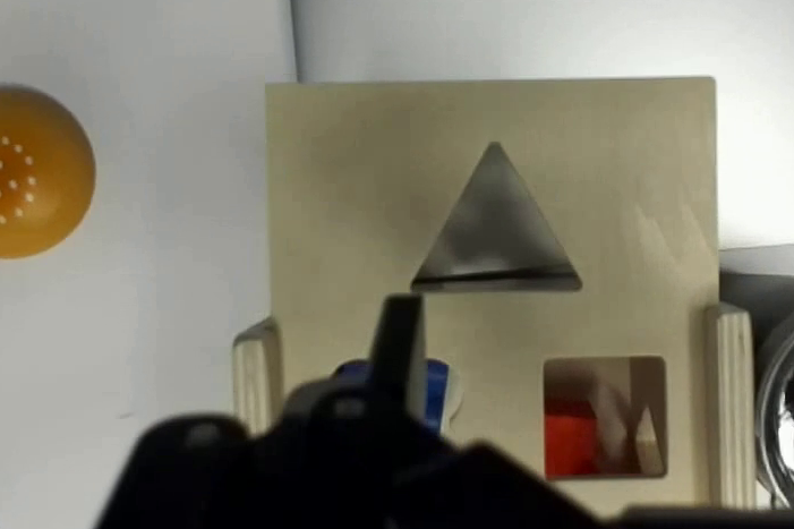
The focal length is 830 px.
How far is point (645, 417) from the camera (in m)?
0.24
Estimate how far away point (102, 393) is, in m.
0.35
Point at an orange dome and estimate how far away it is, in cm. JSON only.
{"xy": [7, 156], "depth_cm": 32.7}
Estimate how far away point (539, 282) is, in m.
0.22
